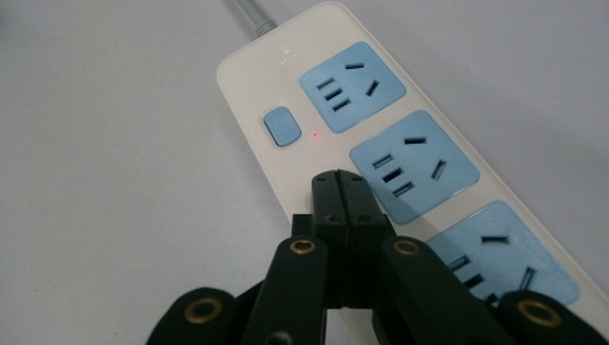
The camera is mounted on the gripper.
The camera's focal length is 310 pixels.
Comparing pixel column 206, row 127 and the blue switch seen at column 282, row 127, the smaller distance from the camera belongs to the blue switch seen at column 282, row 127.
Between the strip seen at column 374, row 122 and pixel column 174, row 259, the one lying at greater depth is pixel column 174, row 259.
Out of pixel column 520, row 76 and the small red light seen at column 315, row 134, closest to the camera is the small red light seen at column 315, row 134.
